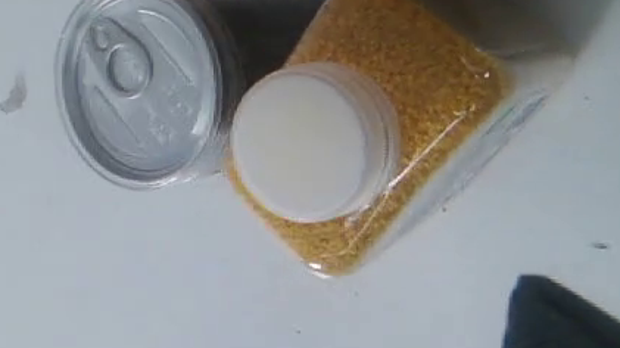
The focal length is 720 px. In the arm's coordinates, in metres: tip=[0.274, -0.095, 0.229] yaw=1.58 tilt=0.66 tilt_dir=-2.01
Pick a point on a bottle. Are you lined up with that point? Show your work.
Bottle: pixel (365, 126)
Where the gripper would land, going straight down: (527, 175)
Error right in the picture ≈ -0.003 m
Error up in the picture ≈ 0.029 m
Picture right, in the arm's axes = (cos(yaw), sin(yaw)) = (cos(1.58), sin(1.58)) = (-0.009, 1.000)
Picture up, in the arm's axes = (-sin(yaw), cos(yaw)) = (-1.000, -0.009)
Move = error right × picture right + error up × picture up = -0.003 × (-0.009, 1.000) + 0.029 × (-1.000, -0.009) = (-0.029, -0.003) m
Target = tip + move = (0.274, -0.095) + (-0.029, -0.003) = (0.245, -0.098) m
Distance to move = √((-0.029)² + (-0.003)²) = 0.029 m
Lined up (within 0.02 m)? 0.029 ≥ 0.02, so no
